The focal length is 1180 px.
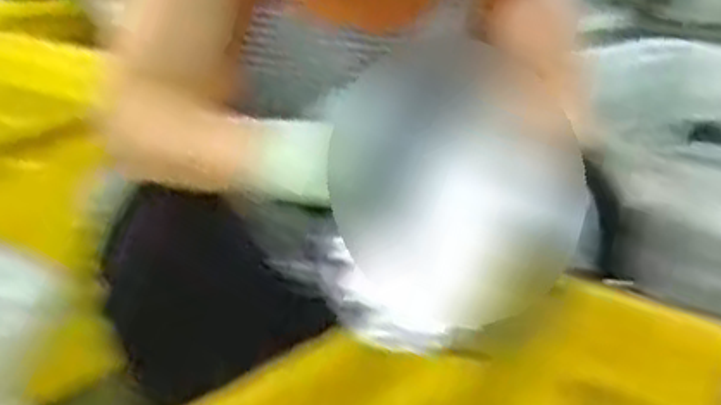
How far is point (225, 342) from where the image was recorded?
1.131m

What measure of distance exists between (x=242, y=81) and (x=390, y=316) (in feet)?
1.099

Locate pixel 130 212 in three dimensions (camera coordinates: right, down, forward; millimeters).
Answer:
(-205, 9, 1056)

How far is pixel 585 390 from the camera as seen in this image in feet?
3.163

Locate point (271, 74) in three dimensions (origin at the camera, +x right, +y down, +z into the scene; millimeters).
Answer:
(-82, -117, 1082)

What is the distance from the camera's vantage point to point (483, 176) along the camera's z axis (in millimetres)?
798

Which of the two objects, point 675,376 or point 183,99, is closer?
point 675,376

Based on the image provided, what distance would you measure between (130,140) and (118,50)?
0.267 ft

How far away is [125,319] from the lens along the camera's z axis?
3.518 feet

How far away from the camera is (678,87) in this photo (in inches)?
72.44

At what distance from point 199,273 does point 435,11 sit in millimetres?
336

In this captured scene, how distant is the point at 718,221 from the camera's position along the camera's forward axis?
1283mm

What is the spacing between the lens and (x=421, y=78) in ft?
3.739

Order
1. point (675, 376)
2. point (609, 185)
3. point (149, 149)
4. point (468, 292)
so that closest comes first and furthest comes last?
point (468, 292), point (675, 376), point (149, 149), point (609, 185)

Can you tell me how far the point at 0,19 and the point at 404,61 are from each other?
127.7 centimetres

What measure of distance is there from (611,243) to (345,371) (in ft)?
1.932

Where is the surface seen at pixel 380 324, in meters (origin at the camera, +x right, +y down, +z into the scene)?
(0.014, 0.087, 0.846)

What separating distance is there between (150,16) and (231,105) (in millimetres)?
108

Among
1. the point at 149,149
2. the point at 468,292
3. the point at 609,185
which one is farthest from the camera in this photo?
the point at 609,185

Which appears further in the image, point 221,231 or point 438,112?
point 221,231

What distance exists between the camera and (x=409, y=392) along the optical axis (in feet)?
2.880

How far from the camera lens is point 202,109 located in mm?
1072

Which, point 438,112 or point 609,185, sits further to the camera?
point 609,185
